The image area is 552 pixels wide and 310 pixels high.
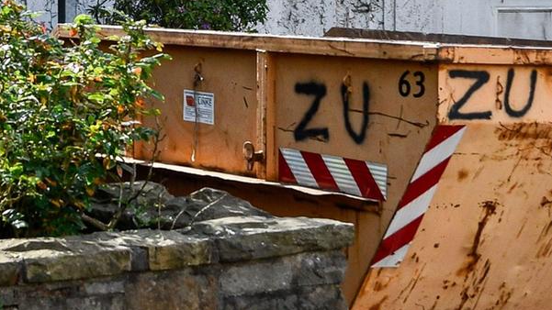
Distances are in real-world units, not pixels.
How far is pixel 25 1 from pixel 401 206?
28.8 feet

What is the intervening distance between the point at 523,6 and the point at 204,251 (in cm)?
1260

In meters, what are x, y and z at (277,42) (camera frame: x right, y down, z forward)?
(0.01, -0.55, 7.82)

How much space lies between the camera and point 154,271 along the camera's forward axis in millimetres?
5695

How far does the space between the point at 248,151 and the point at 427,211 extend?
4.02ft

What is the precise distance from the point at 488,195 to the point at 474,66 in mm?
675

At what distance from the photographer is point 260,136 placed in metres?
7.97

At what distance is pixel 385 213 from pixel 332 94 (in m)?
0.68

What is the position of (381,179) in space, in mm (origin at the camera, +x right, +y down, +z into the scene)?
(481, 111, 7247)

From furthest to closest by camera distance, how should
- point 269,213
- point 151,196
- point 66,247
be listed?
point 269,213, point 151,196, point 66,247

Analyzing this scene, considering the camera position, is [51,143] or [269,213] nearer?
[51,143]

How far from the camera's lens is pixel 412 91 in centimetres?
704

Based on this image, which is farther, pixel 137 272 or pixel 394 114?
pixel 394 114

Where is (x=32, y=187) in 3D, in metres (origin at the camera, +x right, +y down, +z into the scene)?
(-0.88, 0.12, 5.80)

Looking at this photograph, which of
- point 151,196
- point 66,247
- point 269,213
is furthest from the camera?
point 269,213

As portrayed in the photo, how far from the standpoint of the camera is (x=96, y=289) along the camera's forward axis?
18.3 ft

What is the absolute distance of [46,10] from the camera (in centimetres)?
1545

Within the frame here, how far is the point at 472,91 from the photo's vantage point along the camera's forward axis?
6.97 m

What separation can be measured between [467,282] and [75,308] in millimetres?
2636

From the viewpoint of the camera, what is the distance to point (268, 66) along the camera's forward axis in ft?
26.0

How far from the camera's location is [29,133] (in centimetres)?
586

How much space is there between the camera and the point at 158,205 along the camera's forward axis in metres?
6.40

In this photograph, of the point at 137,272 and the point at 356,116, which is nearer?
the point at 137,272
